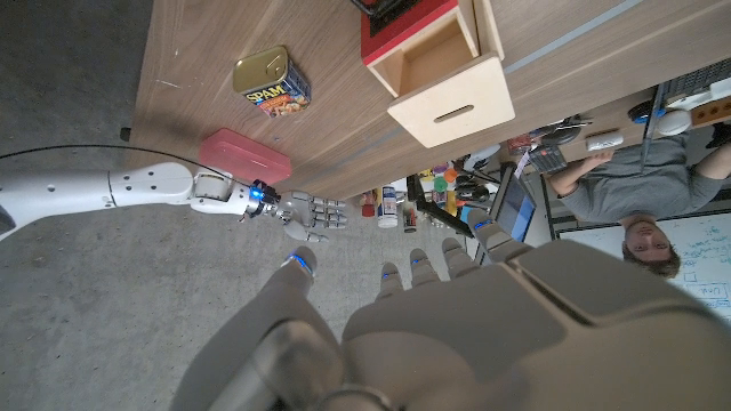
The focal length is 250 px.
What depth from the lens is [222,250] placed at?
0.97 meters

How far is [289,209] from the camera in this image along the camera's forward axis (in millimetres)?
645

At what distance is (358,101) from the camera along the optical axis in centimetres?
52.5

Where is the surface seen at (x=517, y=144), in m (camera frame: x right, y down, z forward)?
(0.487, -0.218, 0.814)

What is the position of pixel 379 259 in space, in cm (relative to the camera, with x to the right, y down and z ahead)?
(8.3, 24.1, 159.1)

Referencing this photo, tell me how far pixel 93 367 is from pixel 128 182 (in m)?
0.59

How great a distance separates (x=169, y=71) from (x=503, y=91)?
0.53 meters

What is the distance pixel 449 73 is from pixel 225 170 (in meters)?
0.63

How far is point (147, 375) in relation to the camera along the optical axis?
2.506ft

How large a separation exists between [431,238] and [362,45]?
1875mm

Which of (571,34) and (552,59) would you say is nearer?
(571,34)

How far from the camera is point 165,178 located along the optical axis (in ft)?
1.56

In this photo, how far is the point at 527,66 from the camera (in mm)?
452

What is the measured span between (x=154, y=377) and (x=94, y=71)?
2.892 feet

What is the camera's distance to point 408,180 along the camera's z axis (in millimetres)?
999

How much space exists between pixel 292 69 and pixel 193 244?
0.77m

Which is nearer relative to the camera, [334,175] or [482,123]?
[482,123]

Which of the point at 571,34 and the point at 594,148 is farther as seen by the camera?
the point at 594,148

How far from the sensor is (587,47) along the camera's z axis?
0.42 meters

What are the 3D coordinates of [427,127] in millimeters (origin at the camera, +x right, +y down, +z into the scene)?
(100, -137, 414)

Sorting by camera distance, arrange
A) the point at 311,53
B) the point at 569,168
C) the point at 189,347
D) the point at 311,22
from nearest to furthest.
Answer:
the point at 311,22
the point at 311,53
the point at 189,347
the point at 569,168

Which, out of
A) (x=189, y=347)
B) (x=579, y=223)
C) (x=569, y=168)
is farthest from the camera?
(x=579, y=223)

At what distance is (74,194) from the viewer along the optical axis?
0.41 m
